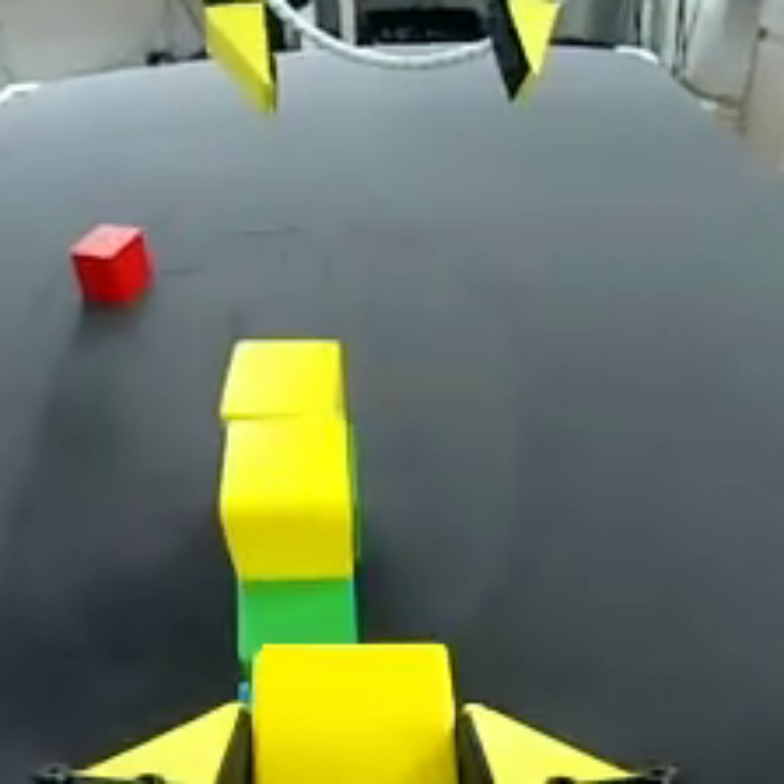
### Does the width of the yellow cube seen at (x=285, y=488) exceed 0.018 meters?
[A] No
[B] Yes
B

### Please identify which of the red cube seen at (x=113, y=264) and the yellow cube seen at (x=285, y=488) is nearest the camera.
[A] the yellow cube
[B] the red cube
A

